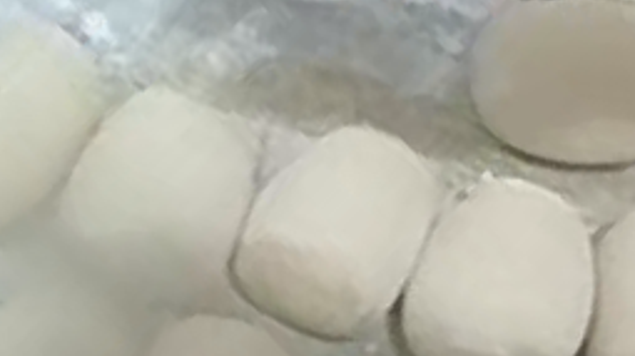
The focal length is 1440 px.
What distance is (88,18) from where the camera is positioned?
1.597 feet

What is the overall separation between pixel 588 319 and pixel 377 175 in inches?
2.98

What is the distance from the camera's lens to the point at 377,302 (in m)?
0.41

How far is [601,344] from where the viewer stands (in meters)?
0.43

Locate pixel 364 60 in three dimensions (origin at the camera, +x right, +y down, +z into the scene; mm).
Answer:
(16, -39, 486)

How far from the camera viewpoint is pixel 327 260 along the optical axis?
0.41 metres

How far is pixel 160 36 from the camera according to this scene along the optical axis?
0.49m

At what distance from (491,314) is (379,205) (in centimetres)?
5.0

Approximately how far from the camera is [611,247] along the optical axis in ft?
1.40

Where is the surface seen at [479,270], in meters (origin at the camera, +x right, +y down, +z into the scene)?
(0.049, 0.028, 0.437)

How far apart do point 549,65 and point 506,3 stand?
0.04 meters

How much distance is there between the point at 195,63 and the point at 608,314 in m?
0.16

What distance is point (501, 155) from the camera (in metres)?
0.47

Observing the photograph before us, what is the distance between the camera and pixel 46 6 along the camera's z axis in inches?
19.21

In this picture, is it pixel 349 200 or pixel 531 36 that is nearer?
pixel 349 200

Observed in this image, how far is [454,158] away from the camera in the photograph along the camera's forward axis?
467 mm

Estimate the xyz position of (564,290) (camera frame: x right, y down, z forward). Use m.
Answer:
(0.073, 0.033, 0.427)

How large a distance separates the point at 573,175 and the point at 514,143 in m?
0.02
